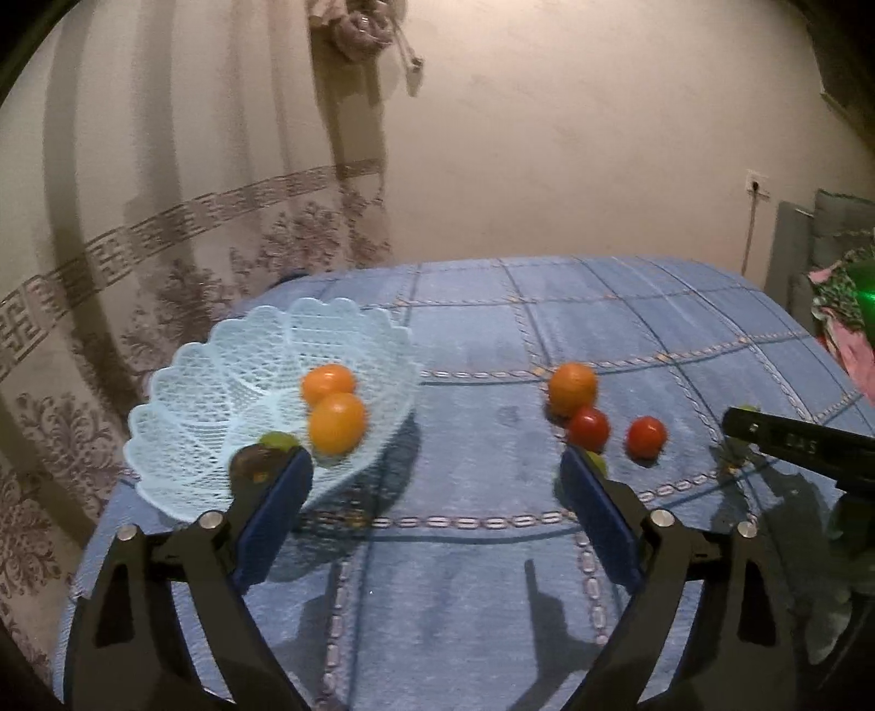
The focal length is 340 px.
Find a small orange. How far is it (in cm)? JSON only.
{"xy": [329, 378], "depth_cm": 22.8}
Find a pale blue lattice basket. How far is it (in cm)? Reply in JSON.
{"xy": [232, 388], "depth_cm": 25.5}
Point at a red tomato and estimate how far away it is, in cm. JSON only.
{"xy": [588, 428], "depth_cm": 19.0}
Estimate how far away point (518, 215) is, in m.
1.03
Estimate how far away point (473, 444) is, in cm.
21.5
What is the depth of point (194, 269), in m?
0.35
